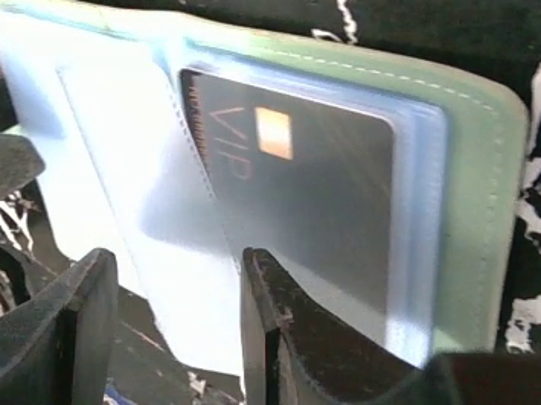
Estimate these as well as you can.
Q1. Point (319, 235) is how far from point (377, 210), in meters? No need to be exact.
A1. 0.02 meters

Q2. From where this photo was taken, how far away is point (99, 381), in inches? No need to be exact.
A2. 5 inches

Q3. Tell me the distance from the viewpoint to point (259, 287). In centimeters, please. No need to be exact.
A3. 12 centimeters

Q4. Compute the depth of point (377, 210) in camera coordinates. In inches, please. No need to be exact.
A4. 5 inches

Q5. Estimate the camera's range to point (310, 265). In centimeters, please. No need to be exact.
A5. 16 centimeters

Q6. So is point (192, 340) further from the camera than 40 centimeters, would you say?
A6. nope

